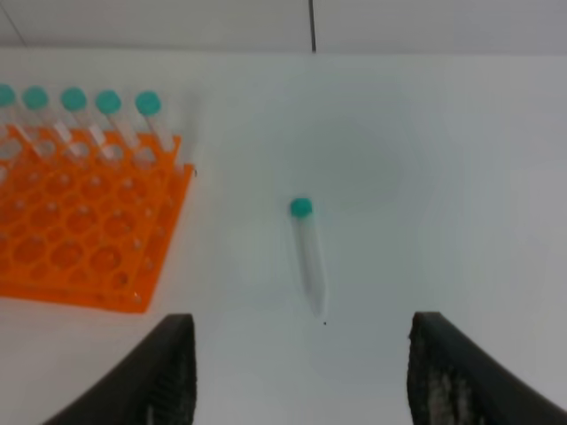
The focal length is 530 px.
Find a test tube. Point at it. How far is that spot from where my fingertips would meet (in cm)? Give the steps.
Where the fingertips would meet: at (302, 352), depth ≈ 12.0 cm
Test tube: at (307, 252), depth ≈ 49.5 cm
Forward = object depth - fingertip depth = 49.5 - 12.0 = 37.5 cm
Right of the fingertips ≈ 2.0 cm
Down from the fingertips ≈ 0.4 cm
Distance = sqrt(forward^2 + right^2 + down^2) = sqrt(37.5^2 + 2.0^2 + 0.4^2) = 37.6 cm
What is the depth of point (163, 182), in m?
0.497
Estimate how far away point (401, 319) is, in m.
0.453
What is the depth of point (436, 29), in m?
0.573
